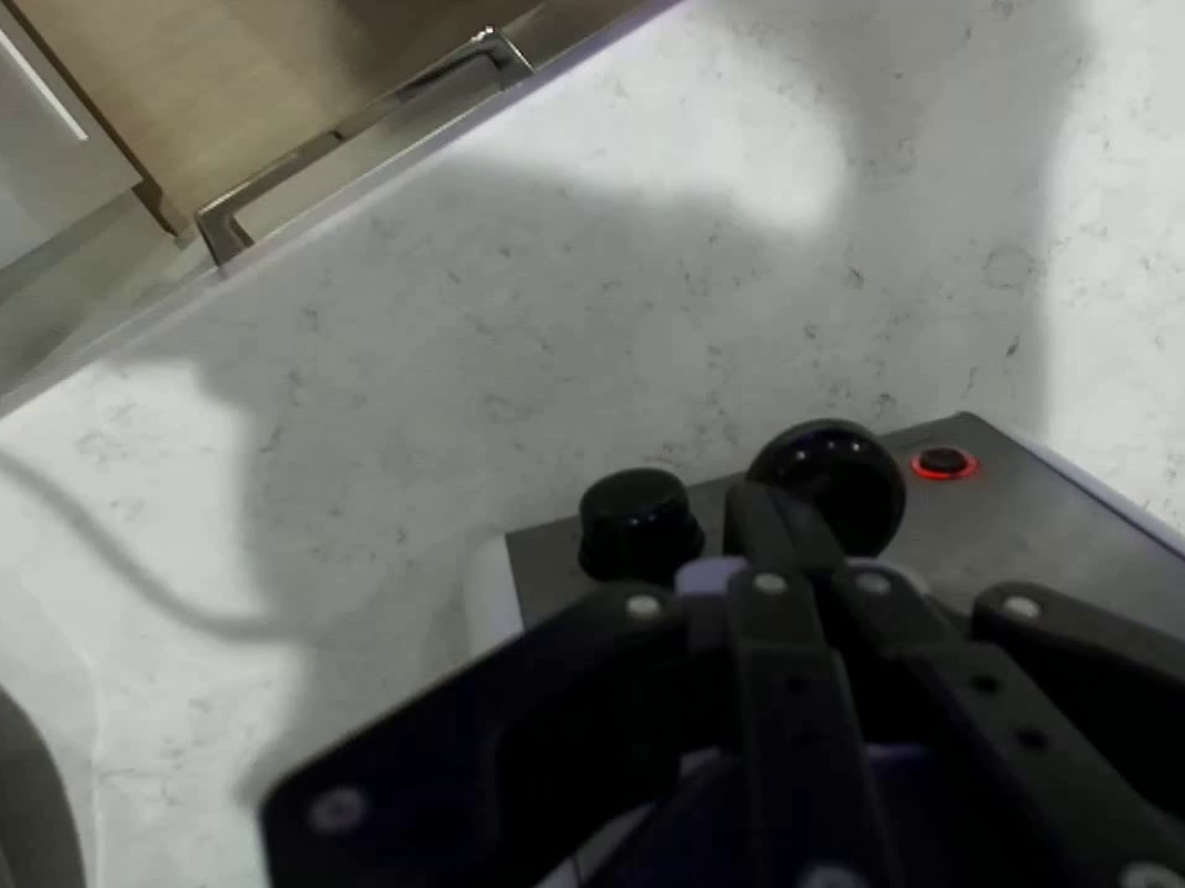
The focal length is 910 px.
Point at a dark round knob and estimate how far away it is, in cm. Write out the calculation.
Location: (640, 526)
Edge pixels: (582, 527), (700, 527)
Size in pixels = 700 − 582 = 118 px
True size ≈ 2.7 cm
Distance from the camera = focal length × true size ÷ size in pixels = 910 × 2.7 ÷ 118 = 20.8 cm
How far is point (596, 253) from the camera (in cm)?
23.0
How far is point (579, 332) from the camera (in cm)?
23.7
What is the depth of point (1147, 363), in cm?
28.3
